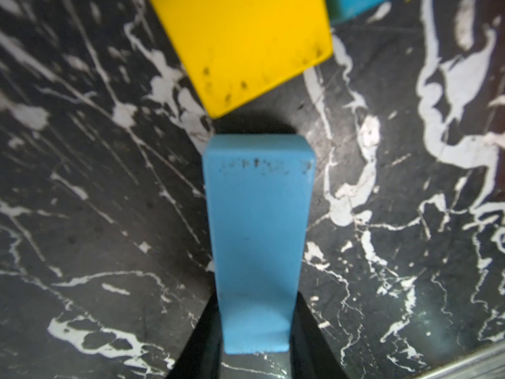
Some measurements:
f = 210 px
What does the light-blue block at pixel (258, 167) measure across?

2.8 cm

